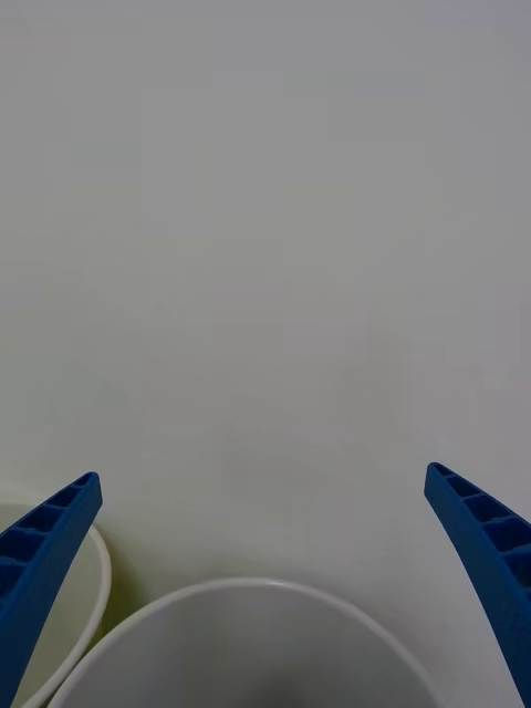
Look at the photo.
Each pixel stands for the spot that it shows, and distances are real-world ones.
range pixel [264, 216] to pixel [28, 173]: 162 millimeters.
distance camera to pixel [28, 173]: 277 millimeters.
depth to pixel [303, 108]: 228 millimeters.
depth to pixel [408, 633]: 292 millimeters.
estimated depth of pixel [468, 370]: 232 millimeters.
depth of pixel [264, 216]: 241 millimeters.
